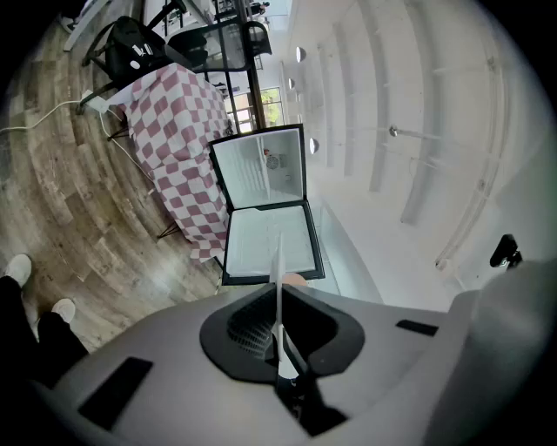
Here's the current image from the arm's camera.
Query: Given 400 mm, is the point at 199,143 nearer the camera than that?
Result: No
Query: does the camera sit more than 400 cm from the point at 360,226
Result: No
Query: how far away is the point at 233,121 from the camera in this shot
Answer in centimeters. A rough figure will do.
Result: Approx. 98 cm
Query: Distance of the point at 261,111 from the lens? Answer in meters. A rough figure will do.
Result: Approx. 0.90 m
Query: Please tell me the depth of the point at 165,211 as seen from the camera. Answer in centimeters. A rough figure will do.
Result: Approx. 101 cm
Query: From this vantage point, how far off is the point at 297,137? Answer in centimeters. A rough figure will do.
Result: Approx. 56 cm
